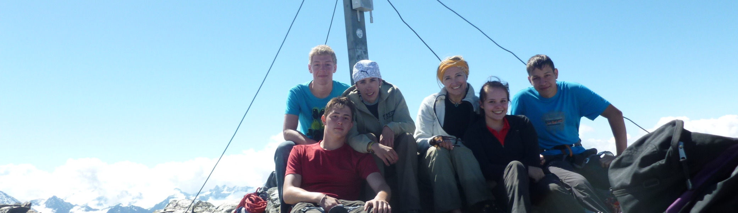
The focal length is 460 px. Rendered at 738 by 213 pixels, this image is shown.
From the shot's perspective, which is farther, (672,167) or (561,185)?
(561,185)

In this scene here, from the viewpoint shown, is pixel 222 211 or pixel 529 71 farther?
pixel 222 211

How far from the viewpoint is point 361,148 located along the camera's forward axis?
12.6ft

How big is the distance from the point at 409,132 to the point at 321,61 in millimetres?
1236

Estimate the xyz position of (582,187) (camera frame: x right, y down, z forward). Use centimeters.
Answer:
(162, 62, 351)

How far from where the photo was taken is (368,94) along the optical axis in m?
4.37

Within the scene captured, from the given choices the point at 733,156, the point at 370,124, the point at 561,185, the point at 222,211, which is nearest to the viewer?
the point at 733,156

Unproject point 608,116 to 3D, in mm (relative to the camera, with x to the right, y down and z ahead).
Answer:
(2372, 97, 4562)

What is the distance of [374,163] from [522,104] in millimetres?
1764

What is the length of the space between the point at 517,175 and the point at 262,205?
251 centimetres

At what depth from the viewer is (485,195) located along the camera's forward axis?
364 centimetres

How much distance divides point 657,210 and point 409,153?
1.88m

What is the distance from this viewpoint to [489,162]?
3873 millimetres

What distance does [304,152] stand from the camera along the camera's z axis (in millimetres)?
3924

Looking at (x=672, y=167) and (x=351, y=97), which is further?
(x=351, y=97)

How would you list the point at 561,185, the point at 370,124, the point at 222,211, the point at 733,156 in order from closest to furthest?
the point at 733,156
the point at 561,185
the point at 370,124
the point at 222,211

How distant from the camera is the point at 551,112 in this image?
451 cm

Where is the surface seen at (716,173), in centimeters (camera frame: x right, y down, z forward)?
(166, 32, 220)

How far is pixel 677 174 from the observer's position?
233 centimetres

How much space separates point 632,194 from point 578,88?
7.58ft

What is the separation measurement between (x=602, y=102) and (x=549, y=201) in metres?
1.57

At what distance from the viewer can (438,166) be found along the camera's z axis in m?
3.72

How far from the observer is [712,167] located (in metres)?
2.22
